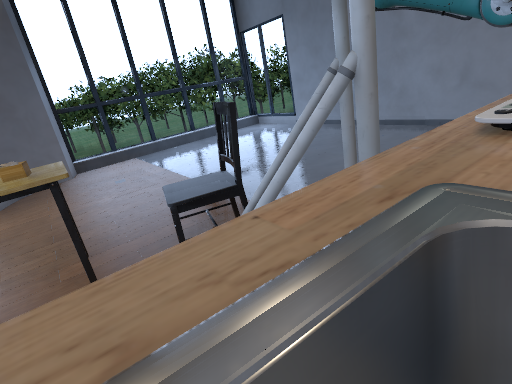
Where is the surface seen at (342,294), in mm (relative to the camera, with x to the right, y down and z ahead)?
(41, 48, 145)

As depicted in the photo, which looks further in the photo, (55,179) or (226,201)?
(226,201)

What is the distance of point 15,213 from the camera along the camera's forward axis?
3.789 metres

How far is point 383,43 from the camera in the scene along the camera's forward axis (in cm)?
441.4

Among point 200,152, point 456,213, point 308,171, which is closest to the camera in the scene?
point 456,213

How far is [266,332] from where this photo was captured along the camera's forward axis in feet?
0.431

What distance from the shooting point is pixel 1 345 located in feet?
0.516

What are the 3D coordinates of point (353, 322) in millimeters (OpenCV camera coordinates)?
(46, 62, 146)

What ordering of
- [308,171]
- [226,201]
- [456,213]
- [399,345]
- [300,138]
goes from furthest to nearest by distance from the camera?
[308,171] > [226,201] > [300,138] > [456,213] > [399,345]

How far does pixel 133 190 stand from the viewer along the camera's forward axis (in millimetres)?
3822

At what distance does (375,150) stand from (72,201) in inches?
157.64

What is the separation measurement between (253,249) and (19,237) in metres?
3.600

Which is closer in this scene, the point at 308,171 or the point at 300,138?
the point at 300,138

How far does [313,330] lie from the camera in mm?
132

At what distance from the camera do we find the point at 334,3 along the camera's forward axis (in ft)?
3.746

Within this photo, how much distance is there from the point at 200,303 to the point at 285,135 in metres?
5.416

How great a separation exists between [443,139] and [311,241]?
0.260 m

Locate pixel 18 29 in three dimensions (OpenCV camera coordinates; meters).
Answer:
(-3.553, -2.431, 4.614)

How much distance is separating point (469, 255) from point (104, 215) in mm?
3388

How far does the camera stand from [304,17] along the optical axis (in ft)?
17.638

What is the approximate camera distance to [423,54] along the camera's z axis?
4039 mm

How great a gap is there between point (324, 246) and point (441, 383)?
0.128 m
